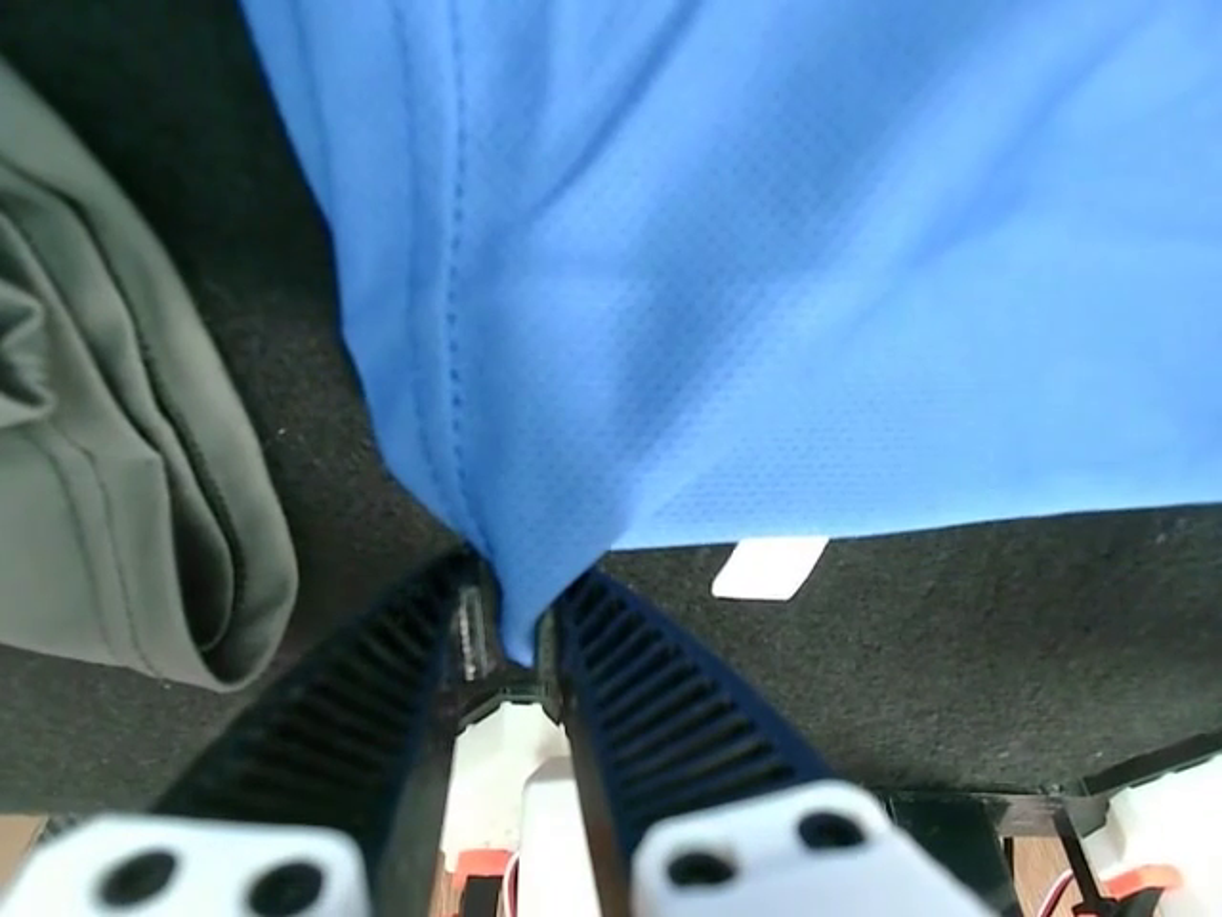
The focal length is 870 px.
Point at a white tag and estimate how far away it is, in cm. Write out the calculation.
Pixel: (768, 566)
Edges: (720, 569), (812, 569)
Apparent size = 812 - 720 = 92 px
Actual size ~ 1.9 cm
Depth = focal length * actual size / apparent size = 870 * 1.9 / 92 = 18.0 cm
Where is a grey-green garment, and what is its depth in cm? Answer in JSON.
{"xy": [115, 480], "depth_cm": 15.1}
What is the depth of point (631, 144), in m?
0.12
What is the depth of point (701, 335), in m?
0.12
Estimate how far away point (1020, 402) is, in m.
0.15
